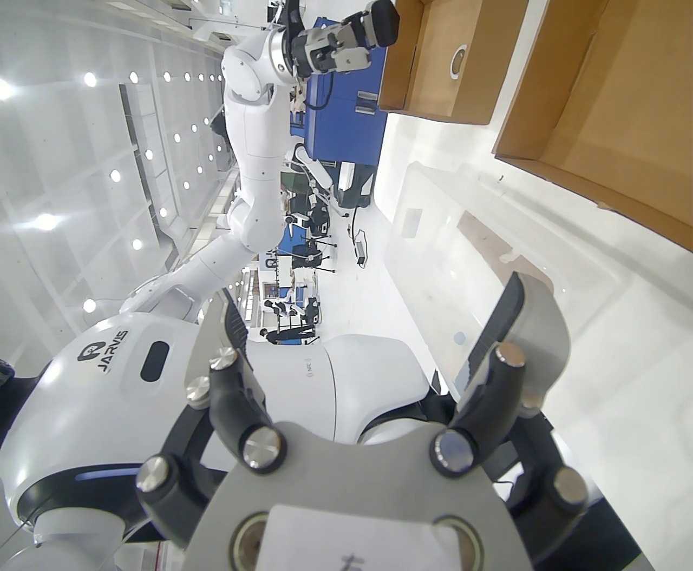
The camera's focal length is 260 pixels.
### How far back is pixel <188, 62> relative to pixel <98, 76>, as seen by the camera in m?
Approx. 1.993m

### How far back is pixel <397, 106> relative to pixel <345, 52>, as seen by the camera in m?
Approx. 0.275m

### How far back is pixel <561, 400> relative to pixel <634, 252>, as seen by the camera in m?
Approx. 0.058m

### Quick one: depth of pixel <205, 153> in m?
Approx. 5.973m

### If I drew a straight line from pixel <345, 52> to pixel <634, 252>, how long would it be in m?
Approx. 0.396m

